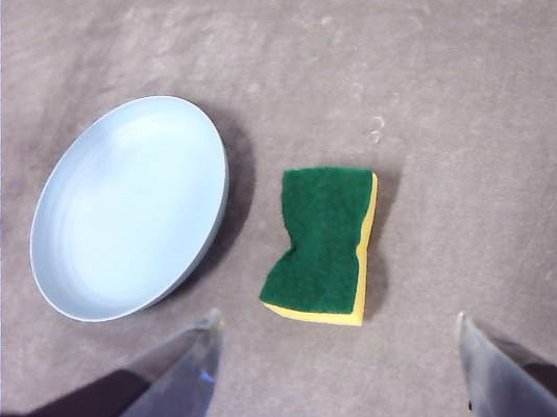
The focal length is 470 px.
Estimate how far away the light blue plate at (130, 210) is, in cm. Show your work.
Real size ~ 19.4 cm
Edges: (62, 312), (198, 108)
Size in pixels = sqrt((198 - 62)**2 + (312 - 108)**2) = 245 px
Depth = focal length * real size / size in pixels = 470 * 19.4 / 245 = 37.2 cm
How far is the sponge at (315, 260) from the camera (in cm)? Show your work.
Real size ~ 10.3 cm
Edges: (309, 320), (327, 166)
Size in pixels = sqrt((327 - 309)**2 + (320 - 166)**2) = 155 px
Depth = focal length * real size / size in pixels = 470 * 10.3 / 155 = 31.2 cm
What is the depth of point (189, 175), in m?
0.399
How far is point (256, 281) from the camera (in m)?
0.350
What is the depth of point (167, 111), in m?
0.419
